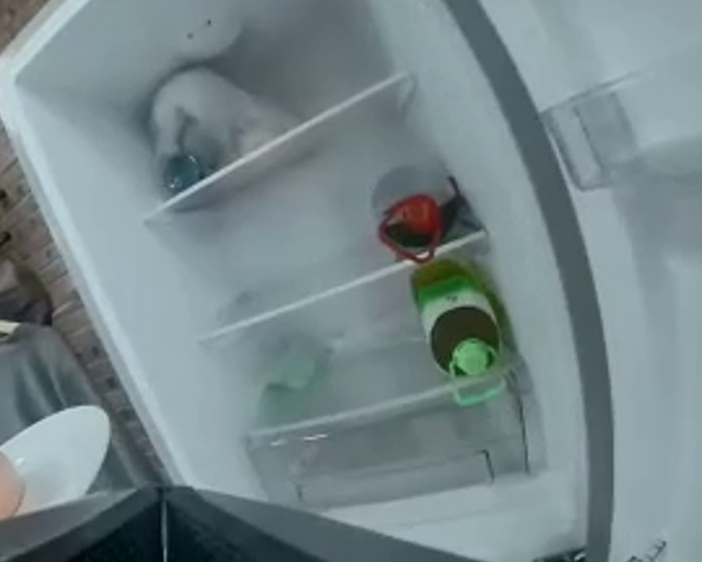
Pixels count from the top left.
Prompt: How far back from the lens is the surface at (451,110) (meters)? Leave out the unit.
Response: 0.408

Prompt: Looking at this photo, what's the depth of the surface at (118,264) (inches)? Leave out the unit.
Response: 16.6

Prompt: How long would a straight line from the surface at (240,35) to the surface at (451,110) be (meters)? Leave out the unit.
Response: 0.358

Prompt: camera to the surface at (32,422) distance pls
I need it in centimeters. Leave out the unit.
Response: 50.8

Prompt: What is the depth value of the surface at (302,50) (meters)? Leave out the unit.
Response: 0.681

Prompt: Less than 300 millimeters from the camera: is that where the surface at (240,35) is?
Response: no

